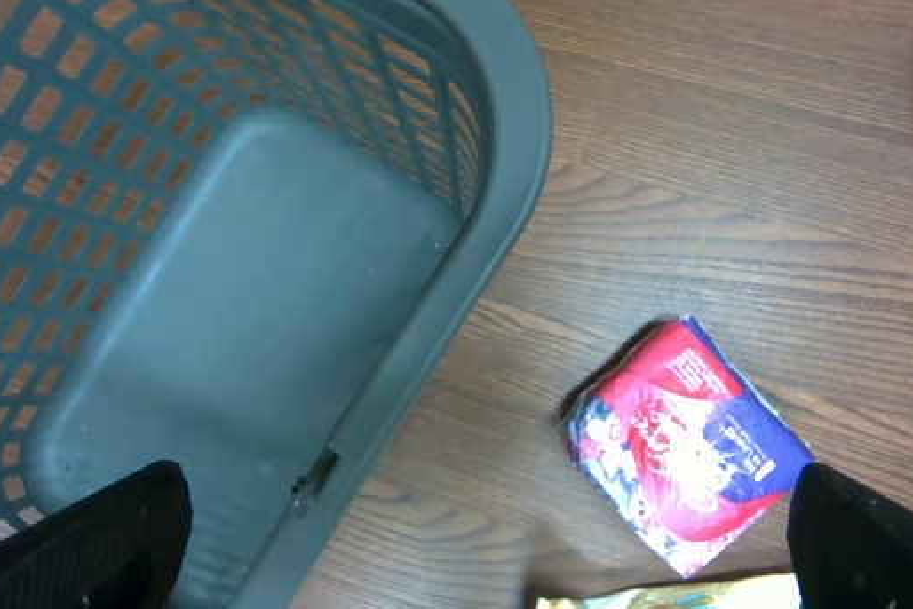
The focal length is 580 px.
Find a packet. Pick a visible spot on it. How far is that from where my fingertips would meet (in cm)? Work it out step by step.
Where the fingertips would meet: at (473, 495), depth ≈ 9.5 cm
Packet: at (688, 451), depth ≈ 37.6 cm
Forward = object depth - fingertip depth = 37.6 - 9.5 = 28.1 cm
Right of the fingertips ≈ 13.7 cm
Down from the fingertips ≈ 7.1 cm
Straight-line distance = sqrt(forward^2 + right^2 + down^2) = sqrt(28.1^2 + 13.7^2 + 7.1^2) = 32.1 cm
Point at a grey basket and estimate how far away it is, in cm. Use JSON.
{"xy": [231, 148], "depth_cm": 45.7}
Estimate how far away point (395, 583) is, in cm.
44.8
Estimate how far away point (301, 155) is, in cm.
45.6
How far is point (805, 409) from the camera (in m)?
0.431
